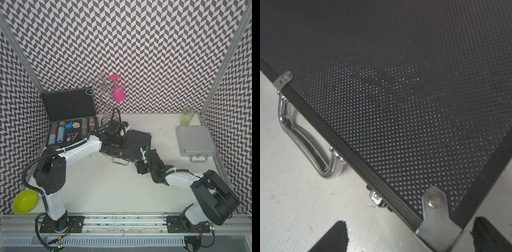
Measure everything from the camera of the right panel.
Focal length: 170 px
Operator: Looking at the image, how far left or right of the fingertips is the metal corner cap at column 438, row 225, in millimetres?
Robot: right: 18 mm
